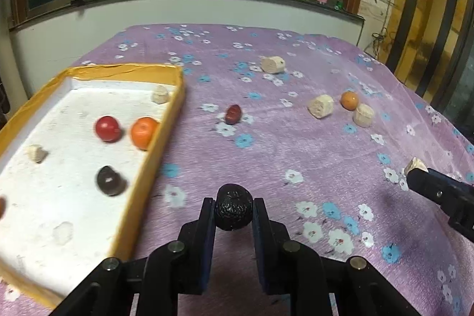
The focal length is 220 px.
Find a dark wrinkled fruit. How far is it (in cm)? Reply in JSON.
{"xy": [232, 214], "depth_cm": 10.9}
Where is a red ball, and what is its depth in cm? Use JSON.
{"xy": [107, 129], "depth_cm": 20.8}
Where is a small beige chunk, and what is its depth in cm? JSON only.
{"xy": [320, 107], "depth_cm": 28.2}
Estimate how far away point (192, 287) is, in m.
0.06
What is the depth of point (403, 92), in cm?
40.1
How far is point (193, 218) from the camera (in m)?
0.17
